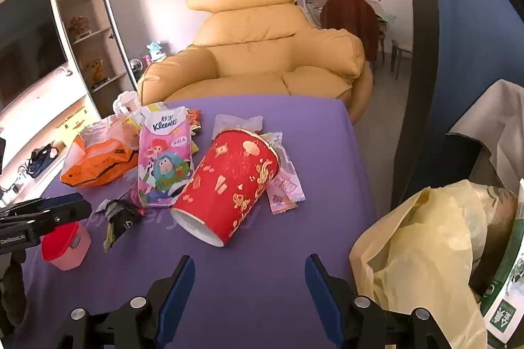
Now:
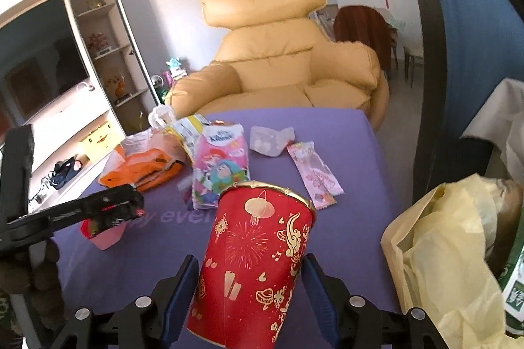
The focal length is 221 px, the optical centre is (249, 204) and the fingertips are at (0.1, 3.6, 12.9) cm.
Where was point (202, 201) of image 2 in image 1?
[146, 201]
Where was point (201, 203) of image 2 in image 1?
[145, 203]
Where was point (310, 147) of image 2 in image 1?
[277, 139]
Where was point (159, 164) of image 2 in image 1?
[119, 155]
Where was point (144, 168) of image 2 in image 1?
[105, 161]
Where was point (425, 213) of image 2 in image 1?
[405, 223]
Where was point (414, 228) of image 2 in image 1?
[390, 243]
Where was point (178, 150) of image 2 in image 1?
[137, 139]
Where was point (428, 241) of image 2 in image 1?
[405, 261]
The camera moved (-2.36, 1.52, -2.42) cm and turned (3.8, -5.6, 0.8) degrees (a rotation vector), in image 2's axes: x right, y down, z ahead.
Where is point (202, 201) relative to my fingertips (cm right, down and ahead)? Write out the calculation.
Match in image 1: (146, 201)
Lens distortion: too large to triangulate
Estimated depth ≈ 24.0 cm
Right of the camera = (x - centre x) * depth / focal length = (202 - 249) * 24.0 / 221 = -5.1 cm
Down from the camera = (y - centre y) * depth / focal length = (201 - 204) * 24.0 / 221 = -0.3 cm
From the fingertips = (right, down, depth) - fingertips = (-5.1, -0.3, 24.0) - (0.1, 3.6, 12.9) = (-5.2, -3.9, 11.1) cm
Between the fingers? no
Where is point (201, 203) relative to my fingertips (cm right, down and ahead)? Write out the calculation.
Match in image 1: (145, 203)
Lens distortion: too large to triangulate
Estimated depth ≈ 24.1 cm
Right of the camera ≈ -5.4 cm
Down from the camera ≈ -0.1 cm
From the fingertips = (right, down, depth) - fingertips = (-5.4, -0.1, 24.1) - (0.1, 3.6, 12.9) = (-5.5, -3.7, 11.2) cm
Between the fingers? no
